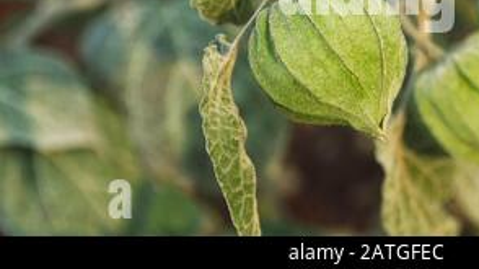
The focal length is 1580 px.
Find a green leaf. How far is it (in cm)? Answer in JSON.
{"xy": [228, 139], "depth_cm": 32.5}
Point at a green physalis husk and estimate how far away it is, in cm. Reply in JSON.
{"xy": [331, 54], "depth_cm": 32.0}
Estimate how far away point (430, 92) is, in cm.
37.5
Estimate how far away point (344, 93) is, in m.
0.32
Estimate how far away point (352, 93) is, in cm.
32.2
